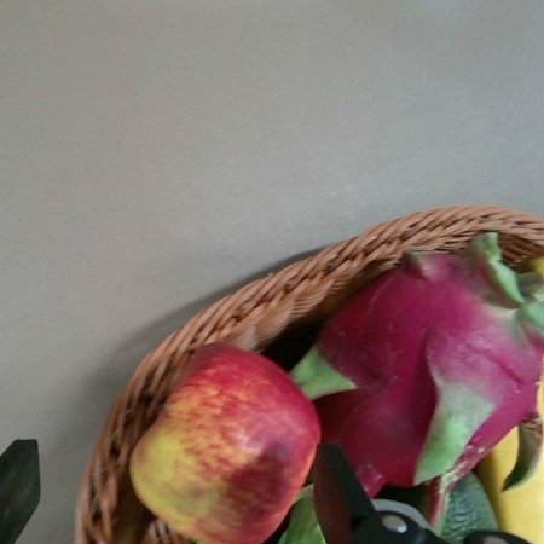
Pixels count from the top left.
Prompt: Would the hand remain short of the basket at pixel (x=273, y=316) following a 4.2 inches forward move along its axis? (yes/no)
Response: no

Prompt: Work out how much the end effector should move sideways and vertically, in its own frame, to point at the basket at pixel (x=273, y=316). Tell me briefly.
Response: It's 1.8 inches to the right and 1.7 inches up.

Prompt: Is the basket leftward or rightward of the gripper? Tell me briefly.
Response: The basket is positioned to the gripper's right.

